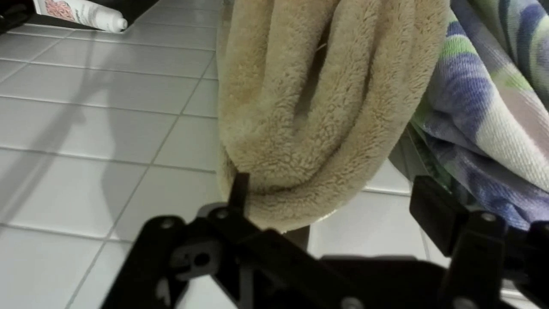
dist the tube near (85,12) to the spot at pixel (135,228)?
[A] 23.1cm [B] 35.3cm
[B] 35.3cm
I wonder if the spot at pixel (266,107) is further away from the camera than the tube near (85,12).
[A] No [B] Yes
[A] No
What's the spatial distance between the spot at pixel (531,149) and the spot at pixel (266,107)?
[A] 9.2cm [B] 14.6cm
[B] 14.6cm
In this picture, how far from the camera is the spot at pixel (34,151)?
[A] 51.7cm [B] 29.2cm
[B] 29.2cm
